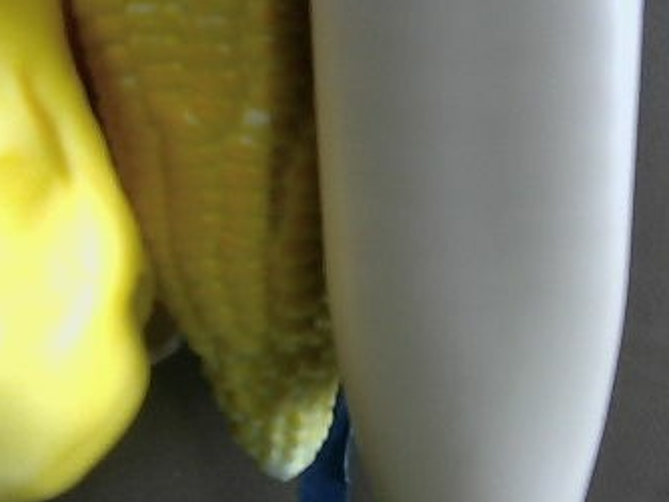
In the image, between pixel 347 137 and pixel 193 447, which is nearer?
pixel 347 137

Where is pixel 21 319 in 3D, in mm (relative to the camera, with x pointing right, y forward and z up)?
(-38, 116, -8)

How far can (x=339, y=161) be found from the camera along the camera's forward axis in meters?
0.106

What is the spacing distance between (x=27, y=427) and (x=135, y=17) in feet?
0.175

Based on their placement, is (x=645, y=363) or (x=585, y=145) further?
(x=645, y=363)

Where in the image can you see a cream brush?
[471, 139]

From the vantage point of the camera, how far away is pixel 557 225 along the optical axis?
0.099 m

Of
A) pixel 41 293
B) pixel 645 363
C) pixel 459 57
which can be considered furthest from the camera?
pixel 645 363

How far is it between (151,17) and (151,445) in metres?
0.102

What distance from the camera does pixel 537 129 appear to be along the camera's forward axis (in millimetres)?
97

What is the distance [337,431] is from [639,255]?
69mm

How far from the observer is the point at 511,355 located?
101 millimetres

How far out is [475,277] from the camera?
10.0 cm

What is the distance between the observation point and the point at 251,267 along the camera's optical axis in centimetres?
12.0

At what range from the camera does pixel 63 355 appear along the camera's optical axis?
0.119 metres

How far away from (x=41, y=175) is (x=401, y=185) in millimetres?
48

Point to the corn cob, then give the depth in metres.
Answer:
[191,41], 0.112 metres

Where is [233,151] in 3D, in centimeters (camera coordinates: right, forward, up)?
(-1.2, 11.5, 1.2)

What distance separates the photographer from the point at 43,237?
4.64 inches
